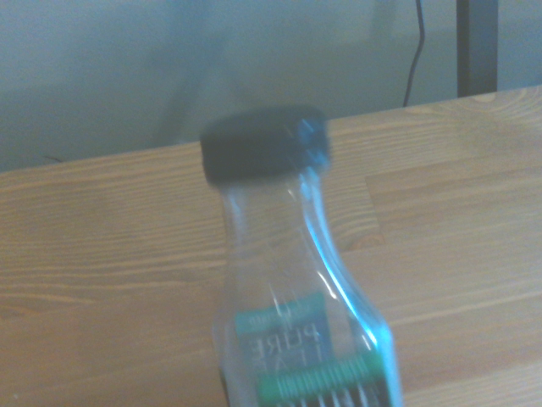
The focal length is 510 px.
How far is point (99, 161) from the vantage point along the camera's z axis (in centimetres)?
32.0

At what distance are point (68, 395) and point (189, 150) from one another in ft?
0.51

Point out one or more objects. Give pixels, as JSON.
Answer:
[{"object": "bottle", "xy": [296, 322]}]

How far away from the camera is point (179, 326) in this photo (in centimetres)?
28.7

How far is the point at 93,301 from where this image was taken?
0.29 m

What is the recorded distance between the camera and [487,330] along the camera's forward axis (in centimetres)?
29.7

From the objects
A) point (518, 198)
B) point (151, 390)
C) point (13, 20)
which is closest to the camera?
point (151, 390)

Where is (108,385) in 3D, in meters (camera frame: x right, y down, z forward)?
(-0.085, 0.093, 0.274)

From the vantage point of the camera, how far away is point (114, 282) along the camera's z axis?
0.29 meters

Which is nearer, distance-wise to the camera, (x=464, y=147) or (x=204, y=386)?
(x=204, y=386)

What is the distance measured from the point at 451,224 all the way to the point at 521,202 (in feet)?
0.16

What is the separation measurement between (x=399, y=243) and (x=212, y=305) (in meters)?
0.12

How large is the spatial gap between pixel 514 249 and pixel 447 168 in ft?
0.21

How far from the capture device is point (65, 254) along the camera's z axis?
0.30 meters

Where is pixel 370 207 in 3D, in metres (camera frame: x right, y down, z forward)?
(0.064, -0.001, 0.321)

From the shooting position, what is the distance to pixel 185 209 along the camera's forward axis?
1.026 ft

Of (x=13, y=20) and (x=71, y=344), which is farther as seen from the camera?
(x=13, y=20)

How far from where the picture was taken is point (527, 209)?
32.7cm
